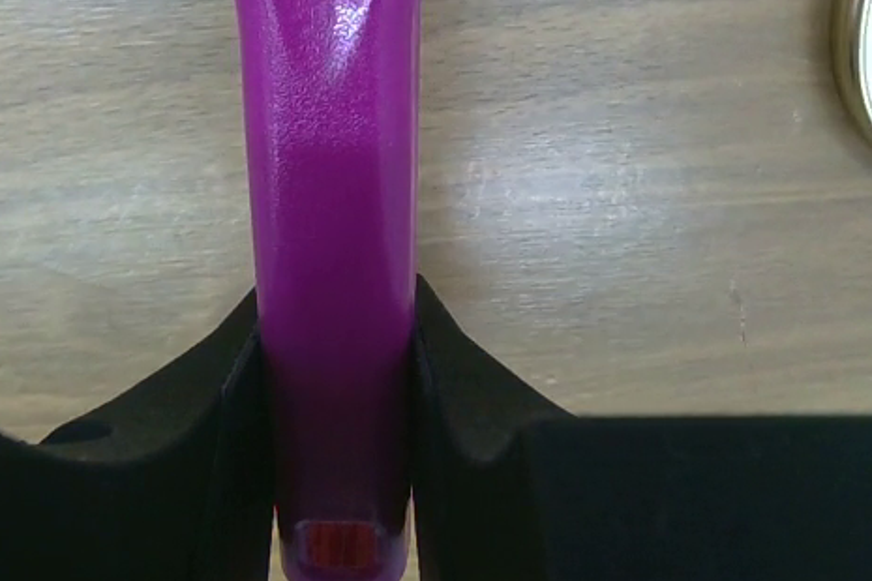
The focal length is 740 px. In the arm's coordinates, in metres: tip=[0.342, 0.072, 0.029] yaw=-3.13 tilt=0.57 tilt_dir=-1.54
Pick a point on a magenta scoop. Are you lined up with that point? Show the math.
Magenta scoop: pixel (327, 117)
Going straight down, the gripper lands at: (344, 292)
Error right in the image ≈ 0.002 m
Error up in the image ≈ 0.045 m
Image right, in the arm's axes = (cos(yaw), sin(yaw)) = (cos(-3.13), sin(-3.13)) = (-1.000, -0.012)
Image up, in the arm's axes = (-sin(yaw), cos(yaw)) = (0.012, -1.000)
Move = error right * image right + error up * image up = 0.002 * (-1.000, -0.012) + 0.045 * (0.012, -1.000) = (-0.001, -0.045) m
Goal = tip + move = (0.342, 0.072) + (-0.001, -0.045) = (0.341, 0.027) m
Distance to move = sqrt((-0.001)^2 + (-0.045)^2) = 0.045 m
Lined up (within 0.02 m)? 0.045 >= 0.02, so no
